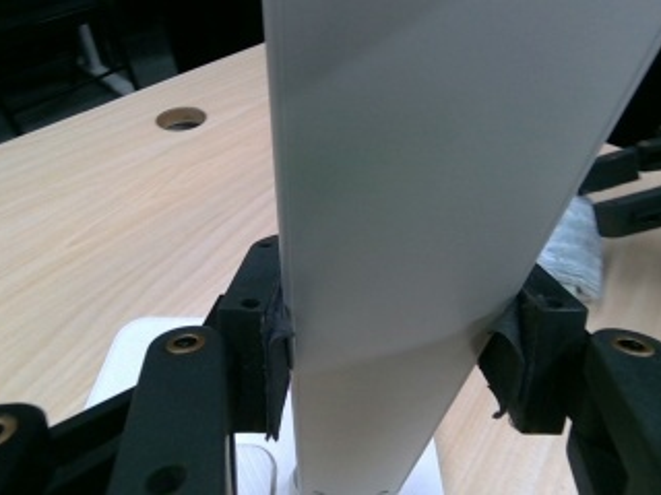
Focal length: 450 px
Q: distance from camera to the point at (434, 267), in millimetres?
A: approximately 77 mm
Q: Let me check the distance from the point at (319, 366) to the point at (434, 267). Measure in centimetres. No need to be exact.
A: approximately 4 cm
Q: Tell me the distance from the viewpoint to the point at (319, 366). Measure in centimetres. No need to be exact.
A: approximately 10 cm
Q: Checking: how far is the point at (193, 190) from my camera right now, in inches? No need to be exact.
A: approximately 15 in
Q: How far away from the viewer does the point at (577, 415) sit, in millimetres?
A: approximately 74 mm
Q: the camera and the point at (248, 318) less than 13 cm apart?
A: yep
